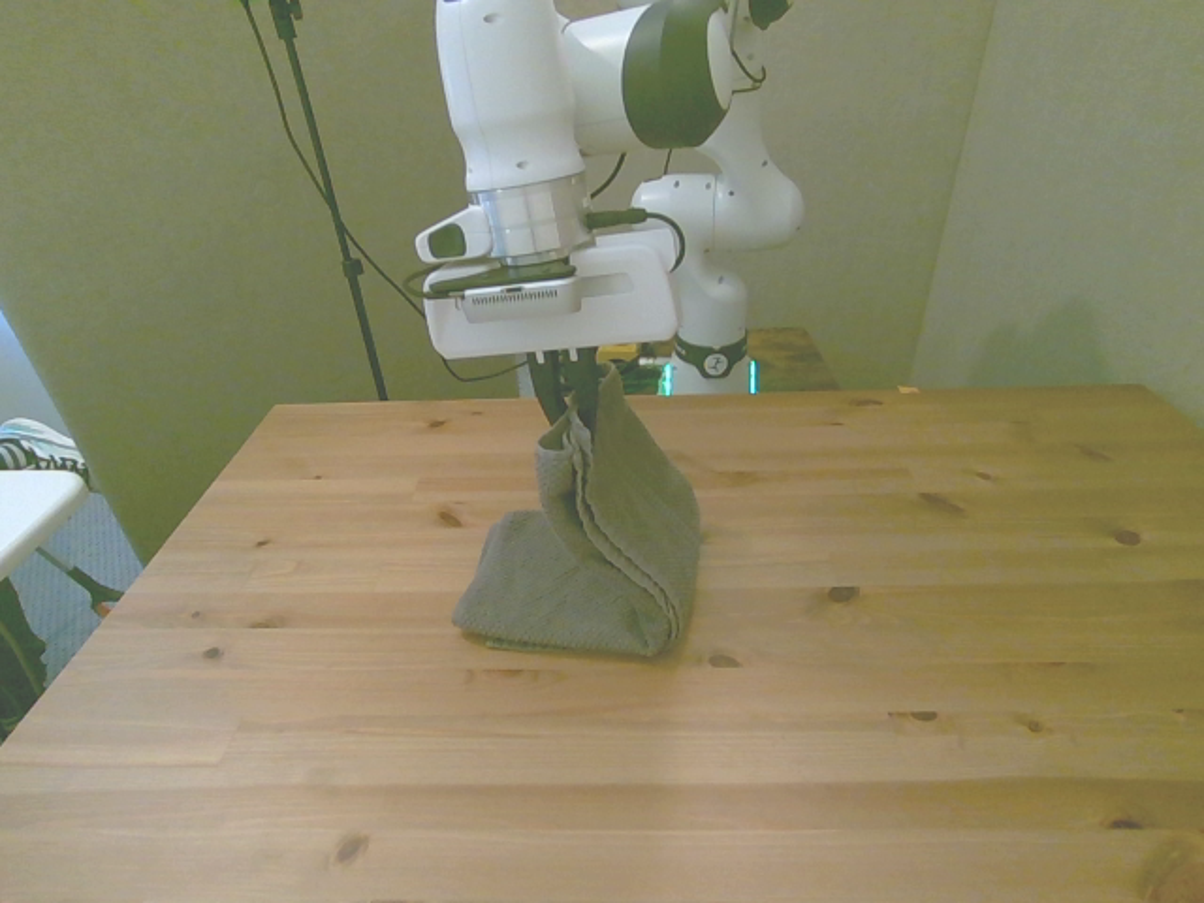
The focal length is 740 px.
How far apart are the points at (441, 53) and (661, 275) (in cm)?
20.5
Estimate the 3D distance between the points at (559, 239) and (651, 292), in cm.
7.6
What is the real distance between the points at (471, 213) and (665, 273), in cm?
14.4
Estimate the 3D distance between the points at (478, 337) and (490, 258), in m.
0.07
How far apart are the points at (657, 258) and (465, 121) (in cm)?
15.8
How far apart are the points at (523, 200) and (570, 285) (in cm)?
7.4
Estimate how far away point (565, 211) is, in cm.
51.7
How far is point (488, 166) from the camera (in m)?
0.50
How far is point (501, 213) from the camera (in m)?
0.51
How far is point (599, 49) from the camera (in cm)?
51.7
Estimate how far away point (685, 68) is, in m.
0.50
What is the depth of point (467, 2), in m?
0.46
